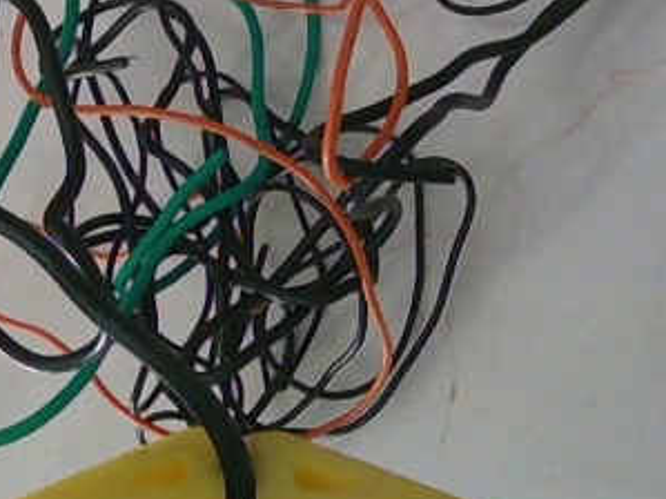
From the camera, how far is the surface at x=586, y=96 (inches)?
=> The depth is 7.1 in.
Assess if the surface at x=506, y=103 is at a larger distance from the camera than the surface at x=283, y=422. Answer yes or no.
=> no
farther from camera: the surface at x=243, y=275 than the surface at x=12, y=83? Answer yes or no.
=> no
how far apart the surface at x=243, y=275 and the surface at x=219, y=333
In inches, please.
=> Close to 0.6 in.
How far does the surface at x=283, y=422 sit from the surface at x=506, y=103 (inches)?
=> They're about 3.6 in apart.
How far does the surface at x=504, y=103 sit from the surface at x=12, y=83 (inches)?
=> Around 6.4 in, point to point.
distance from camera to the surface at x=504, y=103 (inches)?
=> It's roughly 7.4 in from the lens.
